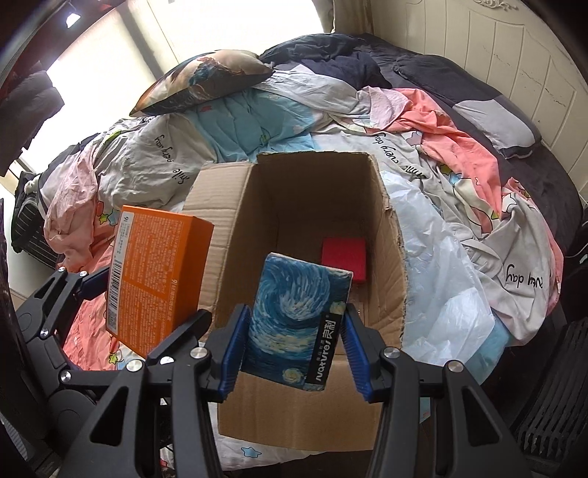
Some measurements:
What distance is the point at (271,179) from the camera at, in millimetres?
323

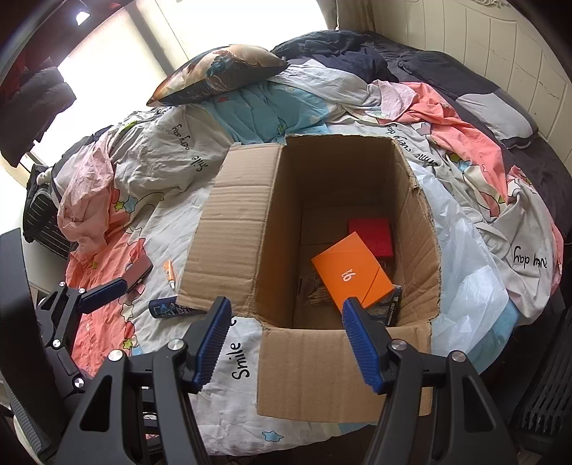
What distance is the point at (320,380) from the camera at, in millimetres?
147

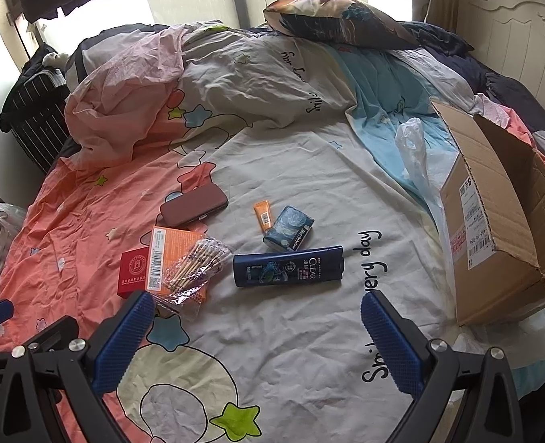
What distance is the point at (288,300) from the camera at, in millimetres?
296

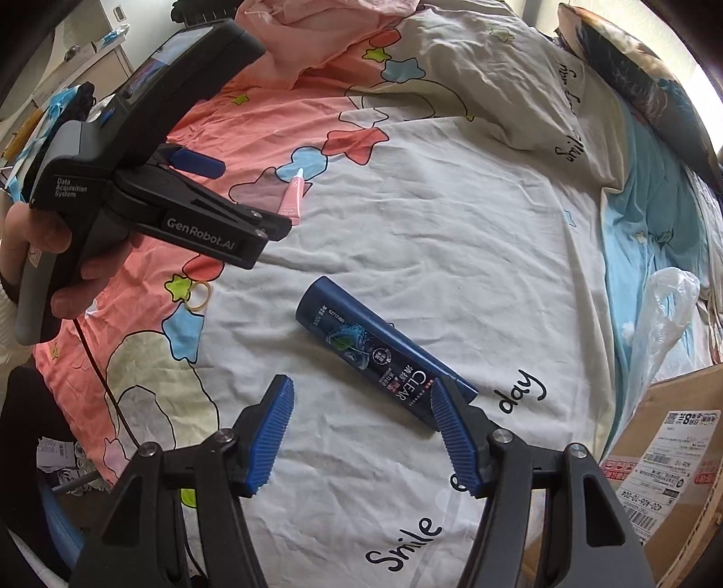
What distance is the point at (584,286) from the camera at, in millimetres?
209

